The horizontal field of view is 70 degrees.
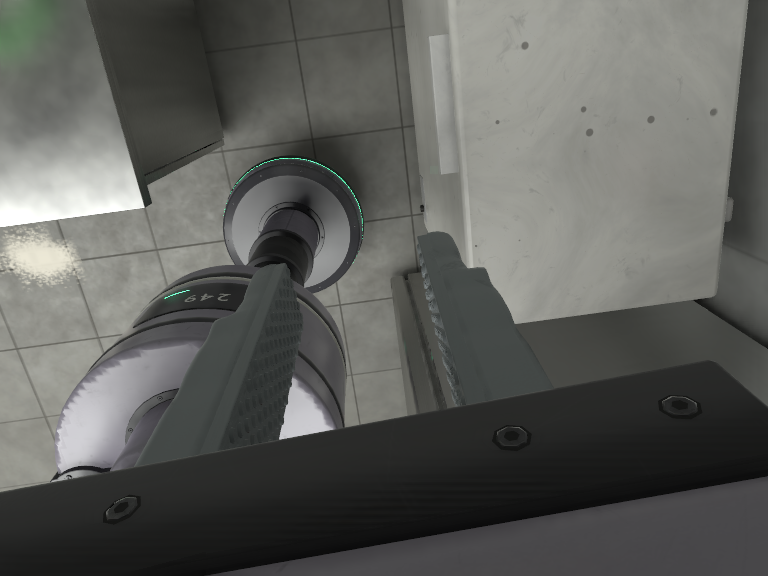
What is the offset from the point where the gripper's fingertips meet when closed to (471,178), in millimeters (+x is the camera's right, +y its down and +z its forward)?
(172, -202, 831)

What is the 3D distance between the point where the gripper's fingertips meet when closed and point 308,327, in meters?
0.571

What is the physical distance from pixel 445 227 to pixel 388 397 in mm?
1015

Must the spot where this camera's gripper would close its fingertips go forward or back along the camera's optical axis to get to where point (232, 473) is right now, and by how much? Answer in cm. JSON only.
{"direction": "back", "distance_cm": 11.4}

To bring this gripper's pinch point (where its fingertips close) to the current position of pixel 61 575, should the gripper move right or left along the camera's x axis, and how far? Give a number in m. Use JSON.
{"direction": "left", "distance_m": 0.028}

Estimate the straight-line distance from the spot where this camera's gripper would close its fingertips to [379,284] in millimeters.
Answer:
1806

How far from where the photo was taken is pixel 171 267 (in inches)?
75.78

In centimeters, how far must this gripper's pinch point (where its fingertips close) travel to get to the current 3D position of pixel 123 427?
55.5

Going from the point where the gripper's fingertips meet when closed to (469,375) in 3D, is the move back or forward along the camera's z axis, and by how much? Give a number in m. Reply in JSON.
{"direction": "back", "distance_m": 0.084}

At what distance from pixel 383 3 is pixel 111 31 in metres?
0.927

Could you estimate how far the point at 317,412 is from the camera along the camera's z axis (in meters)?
0.635

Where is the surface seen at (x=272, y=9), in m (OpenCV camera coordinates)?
(-0.339, -0.846, 1.652)

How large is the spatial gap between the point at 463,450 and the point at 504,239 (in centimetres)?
102.7

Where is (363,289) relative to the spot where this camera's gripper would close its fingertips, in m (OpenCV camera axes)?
(-0.067, 0.008, 1.809)

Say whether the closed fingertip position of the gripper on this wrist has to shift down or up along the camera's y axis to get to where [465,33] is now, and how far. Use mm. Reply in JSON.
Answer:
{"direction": "up", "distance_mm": 431}

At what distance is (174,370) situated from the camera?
1.987 ft

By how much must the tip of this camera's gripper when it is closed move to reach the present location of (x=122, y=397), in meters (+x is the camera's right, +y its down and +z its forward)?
(-0.287, 0.126, 0.429)

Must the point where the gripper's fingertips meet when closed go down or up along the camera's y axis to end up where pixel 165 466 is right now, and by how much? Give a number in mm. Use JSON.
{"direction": "down", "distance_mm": 27}

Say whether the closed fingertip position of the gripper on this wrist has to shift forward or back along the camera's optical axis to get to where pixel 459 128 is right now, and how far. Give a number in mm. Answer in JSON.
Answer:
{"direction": "forward", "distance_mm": 800}

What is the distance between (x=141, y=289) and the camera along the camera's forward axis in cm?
194.8
